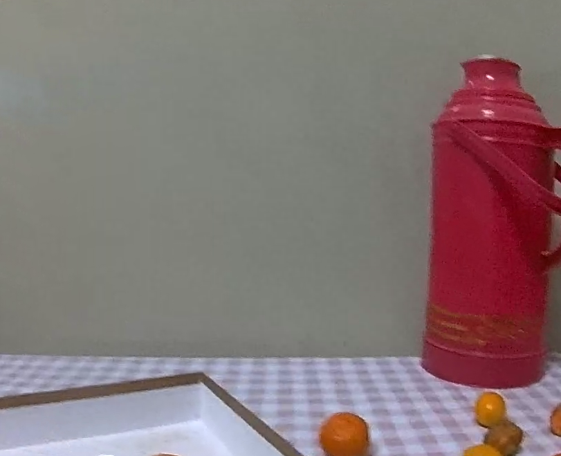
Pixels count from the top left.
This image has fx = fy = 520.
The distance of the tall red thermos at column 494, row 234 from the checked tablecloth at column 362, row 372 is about 21.7 cm.
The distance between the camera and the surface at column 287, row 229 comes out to 66.2 cm.
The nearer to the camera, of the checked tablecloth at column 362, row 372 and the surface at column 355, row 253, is the checked tablecloth at column 362, row 372.
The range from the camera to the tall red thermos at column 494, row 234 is 51.2 cm.
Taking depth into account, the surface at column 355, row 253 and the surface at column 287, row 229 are 9.2 cm apart.
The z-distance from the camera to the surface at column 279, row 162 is 66.0 cm.
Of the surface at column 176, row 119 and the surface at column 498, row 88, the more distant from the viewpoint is the surface at column 176, row 119.
